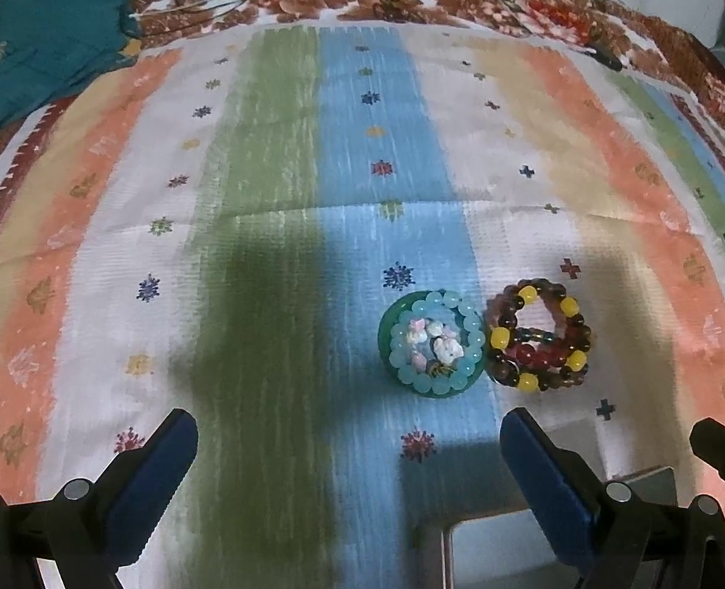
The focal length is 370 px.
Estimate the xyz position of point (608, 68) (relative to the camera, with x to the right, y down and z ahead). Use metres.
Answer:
(0.471, -0.435, 0.499)

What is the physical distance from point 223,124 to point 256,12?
361 millimetres

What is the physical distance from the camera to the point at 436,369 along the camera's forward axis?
0.23 m

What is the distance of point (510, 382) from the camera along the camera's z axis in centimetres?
22.1

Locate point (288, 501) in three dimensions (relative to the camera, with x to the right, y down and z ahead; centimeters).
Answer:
(-4.2, 11.8, 18.7)

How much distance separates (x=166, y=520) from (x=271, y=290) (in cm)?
17.1

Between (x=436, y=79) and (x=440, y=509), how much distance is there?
17.54 inches

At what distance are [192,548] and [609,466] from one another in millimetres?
279

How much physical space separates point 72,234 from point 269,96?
0.26 m

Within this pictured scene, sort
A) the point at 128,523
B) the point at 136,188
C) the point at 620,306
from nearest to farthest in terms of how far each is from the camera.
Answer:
the point at 128,523 → the point at 620,306 → the point at 136,188

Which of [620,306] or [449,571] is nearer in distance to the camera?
[449,571]

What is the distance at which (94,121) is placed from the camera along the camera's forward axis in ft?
1.19

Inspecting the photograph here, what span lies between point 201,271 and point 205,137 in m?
0.17

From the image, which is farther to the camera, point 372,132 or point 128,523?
point 372,132

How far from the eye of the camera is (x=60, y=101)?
0.40m

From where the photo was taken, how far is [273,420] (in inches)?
8.34

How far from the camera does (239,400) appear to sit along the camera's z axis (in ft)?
0.71

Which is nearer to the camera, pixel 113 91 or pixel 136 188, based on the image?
pixel 136 188

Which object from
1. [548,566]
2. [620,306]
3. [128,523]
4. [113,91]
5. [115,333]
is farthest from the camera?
[113,91]

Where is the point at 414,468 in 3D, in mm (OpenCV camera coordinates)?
(32, 104, 205)

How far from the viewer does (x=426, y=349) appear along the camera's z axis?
0.766ft

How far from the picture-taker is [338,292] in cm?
25.8

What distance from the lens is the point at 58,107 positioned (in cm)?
39.6
